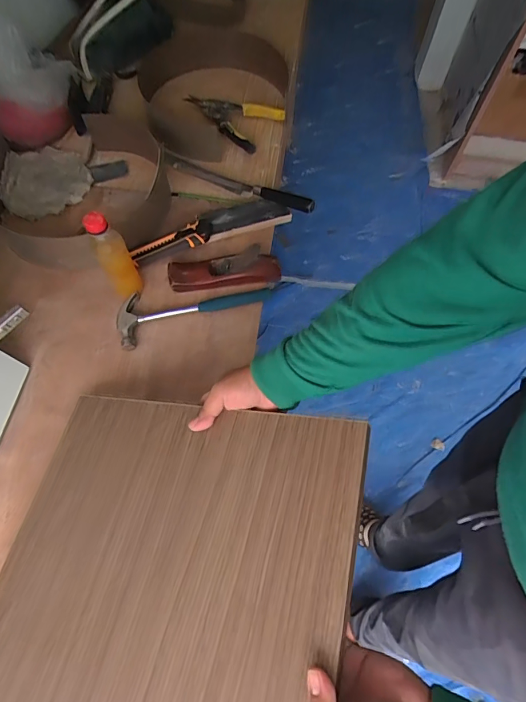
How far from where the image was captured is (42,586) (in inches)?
19.76

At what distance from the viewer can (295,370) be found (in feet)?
1.482

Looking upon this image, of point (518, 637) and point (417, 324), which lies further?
point (518, 637)

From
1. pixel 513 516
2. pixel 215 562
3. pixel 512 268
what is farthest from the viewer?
pixel 215 562

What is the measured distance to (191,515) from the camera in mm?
468

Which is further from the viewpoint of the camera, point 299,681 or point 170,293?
point 170,293

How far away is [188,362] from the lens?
27.07 inches

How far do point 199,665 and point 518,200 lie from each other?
47.4cm

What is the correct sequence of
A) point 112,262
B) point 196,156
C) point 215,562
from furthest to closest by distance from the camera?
point 196,156
point 112,262
point 215,562

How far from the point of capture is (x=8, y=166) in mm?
803

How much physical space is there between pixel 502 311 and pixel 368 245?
4.260 feet

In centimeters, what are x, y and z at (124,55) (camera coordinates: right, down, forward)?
(-33.5, -71.2, 100.0)

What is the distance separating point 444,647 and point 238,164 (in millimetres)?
925

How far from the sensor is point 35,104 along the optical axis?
2.678 ft

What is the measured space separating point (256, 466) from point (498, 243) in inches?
12.50

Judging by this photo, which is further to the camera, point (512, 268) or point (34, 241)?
point (34, 241)

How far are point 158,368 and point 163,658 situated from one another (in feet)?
1.281

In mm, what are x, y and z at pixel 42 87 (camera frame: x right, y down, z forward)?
(-437, -523, 822)

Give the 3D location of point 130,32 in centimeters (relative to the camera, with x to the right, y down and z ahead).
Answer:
(-31.4, -75.0, 97.8)

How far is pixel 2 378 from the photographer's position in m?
0.609

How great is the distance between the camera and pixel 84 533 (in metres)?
0.518

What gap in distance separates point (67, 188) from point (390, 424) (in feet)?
3.426

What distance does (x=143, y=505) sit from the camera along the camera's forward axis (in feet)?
1.658
